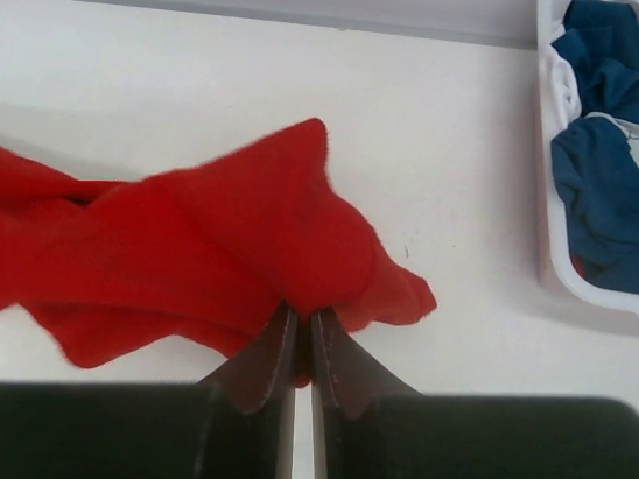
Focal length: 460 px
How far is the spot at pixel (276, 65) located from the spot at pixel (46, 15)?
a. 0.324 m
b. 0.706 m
a
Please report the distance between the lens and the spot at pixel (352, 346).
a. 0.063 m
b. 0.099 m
b
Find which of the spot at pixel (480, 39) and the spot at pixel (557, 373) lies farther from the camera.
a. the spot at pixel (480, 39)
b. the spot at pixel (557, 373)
a
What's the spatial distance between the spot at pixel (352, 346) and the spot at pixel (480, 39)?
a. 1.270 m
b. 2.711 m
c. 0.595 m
c
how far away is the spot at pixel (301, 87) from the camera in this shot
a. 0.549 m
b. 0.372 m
a
